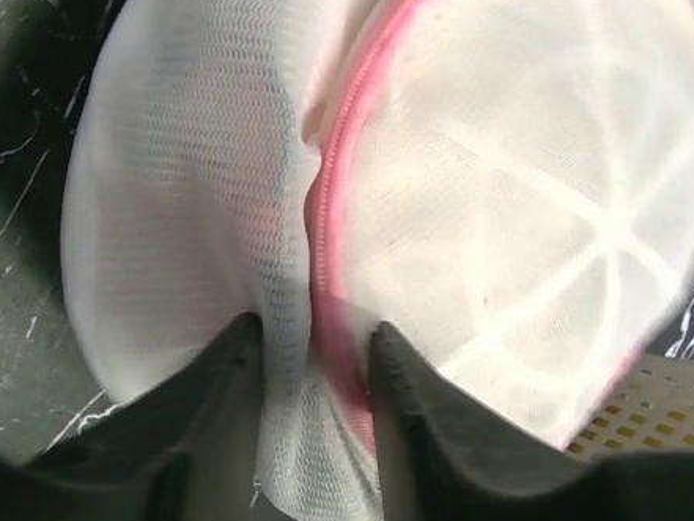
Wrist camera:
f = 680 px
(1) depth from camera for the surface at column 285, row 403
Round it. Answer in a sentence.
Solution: That's 14 cm.
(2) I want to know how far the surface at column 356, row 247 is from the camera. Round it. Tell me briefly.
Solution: Roughly 14 cm from the viewpoint.
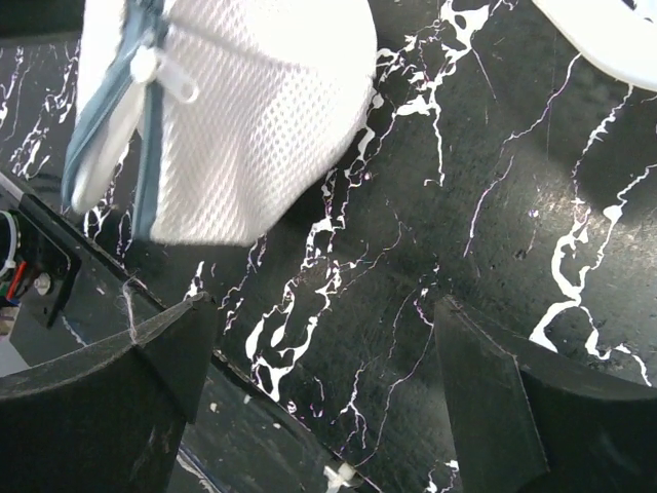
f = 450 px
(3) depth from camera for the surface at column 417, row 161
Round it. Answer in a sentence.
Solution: That's 24 cm.
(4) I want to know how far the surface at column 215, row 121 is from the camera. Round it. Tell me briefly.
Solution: Roughly 17 cm from the viewpoint.
